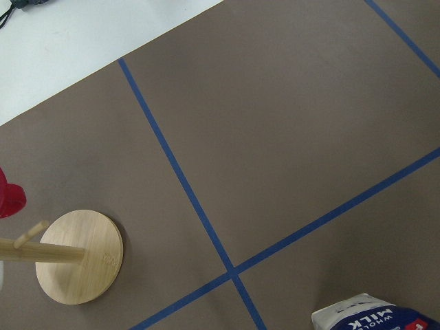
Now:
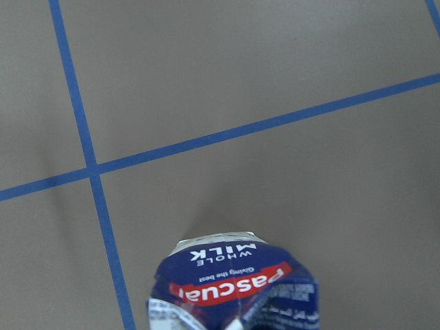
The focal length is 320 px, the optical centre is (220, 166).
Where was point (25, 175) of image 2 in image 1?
[187, 288]
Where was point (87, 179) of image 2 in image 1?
[230, 280]
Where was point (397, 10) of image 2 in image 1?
[418, 91]
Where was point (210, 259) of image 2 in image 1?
[366, 326]
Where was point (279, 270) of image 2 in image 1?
[418, 325]
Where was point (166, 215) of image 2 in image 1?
[295, 294]
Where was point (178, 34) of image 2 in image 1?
[262, 156]
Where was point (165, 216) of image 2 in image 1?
[295, 296]
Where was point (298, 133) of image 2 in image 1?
[375, 206]
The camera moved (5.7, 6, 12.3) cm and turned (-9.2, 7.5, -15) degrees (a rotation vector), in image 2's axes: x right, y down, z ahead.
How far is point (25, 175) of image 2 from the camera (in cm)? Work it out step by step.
Same point in image 1: (187, 288)
Lens distortion: small
Corrected for the turn = (187, 288) rotated by (9.2, -7.5, 15) degrees = (123, 217)
Parallax in x = 123 - 25 = 98 px
Pixels from centre = 123 - 220 = -97 px
Depth = (focal length · move right - pixels from centre · move ahead) / parallax = (320 · 5.7 - (-97) · 12.3) / 98 = (1824 - (-1193.1)) / 98 = 3017.1 / 98 = 30.8 cm
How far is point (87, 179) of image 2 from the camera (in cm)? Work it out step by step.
Same point in image 1: (230, 280)
Lens distortion: small
Corrected for the turn = (230, 280) rotated by (9.2, -7.5, 15) degrees = (166, 219)
Parallax in x = 166 - 87 = 79 px
Pixels from centre = 166 - 220 = -54 px
Depth = (focal length · move right - pixels from centre · move ahead) / parallax = (320 · 5.7 - (-54) · 12.3) / 79 = (1824 - (-664.2)) / 79 = 2488.2 / 79 = 31.5 cm
